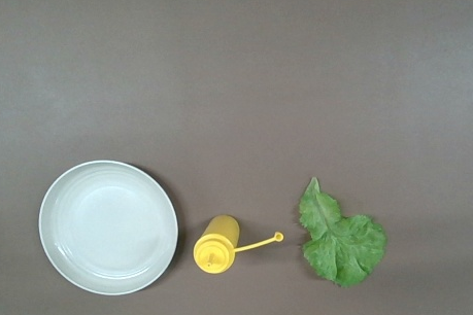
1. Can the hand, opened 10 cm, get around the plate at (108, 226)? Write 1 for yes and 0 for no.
0
